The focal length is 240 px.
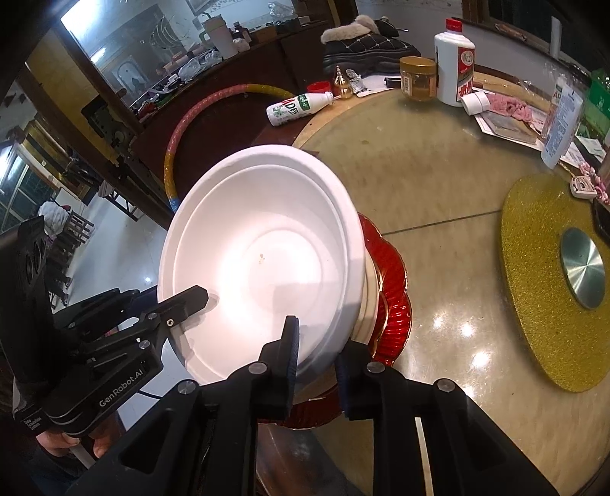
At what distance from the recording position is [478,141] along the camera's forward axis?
300mm

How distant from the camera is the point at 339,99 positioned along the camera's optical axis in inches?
17.52

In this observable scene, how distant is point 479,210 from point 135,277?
2.077 metres

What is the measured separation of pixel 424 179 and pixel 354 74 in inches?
13.42

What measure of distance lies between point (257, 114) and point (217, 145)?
0.823 feet

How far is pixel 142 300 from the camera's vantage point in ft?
0.464

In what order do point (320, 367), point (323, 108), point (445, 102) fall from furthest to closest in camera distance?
1. point (323, 108)
2. point (445, 102)
3. point (320, 367)

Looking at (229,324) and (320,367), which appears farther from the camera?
(229,324)

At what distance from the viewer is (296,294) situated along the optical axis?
0.510 ft

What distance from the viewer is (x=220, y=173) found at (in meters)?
0.146

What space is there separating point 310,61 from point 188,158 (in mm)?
893

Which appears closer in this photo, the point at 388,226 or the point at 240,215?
the point at 240,215

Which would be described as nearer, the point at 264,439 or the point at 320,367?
the point at 320,367

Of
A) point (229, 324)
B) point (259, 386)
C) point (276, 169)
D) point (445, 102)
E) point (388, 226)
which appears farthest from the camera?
point (445, 102)

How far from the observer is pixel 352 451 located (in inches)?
7.30

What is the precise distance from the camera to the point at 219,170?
14.5 cm

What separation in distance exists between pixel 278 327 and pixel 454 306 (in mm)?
191

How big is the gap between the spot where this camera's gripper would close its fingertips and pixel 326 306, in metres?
0.016

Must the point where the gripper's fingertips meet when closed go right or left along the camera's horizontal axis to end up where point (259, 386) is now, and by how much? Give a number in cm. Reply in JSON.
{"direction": "left", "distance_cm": 1.9}

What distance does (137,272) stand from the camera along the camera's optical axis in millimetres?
1515

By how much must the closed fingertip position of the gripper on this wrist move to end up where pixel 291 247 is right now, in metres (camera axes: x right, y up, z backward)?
(-0.015, 0.047, -0.033)

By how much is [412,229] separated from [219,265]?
22.5cm

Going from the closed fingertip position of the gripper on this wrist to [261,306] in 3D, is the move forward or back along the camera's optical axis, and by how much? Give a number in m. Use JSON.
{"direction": "forward", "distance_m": 0.037}

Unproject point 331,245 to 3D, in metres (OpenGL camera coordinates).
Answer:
(0.012, 0.010, -0.141)

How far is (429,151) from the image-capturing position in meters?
0.315

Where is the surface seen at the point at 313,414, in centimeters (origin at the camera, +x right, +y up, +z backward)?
(0.2, -11.3, -14.8)

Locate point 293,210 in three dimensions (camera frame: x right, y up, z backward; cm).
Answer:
(-1.2, 3.5, -15.5)
